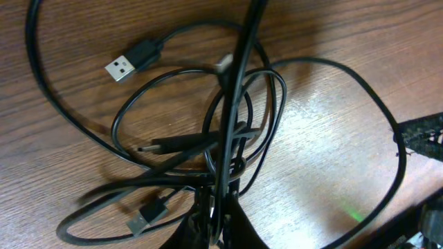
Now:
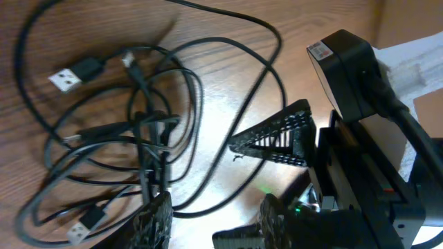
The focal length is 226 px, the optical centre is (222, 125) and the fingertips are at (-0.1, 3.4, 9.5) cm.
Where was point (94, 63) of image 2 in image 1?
[149, 47]
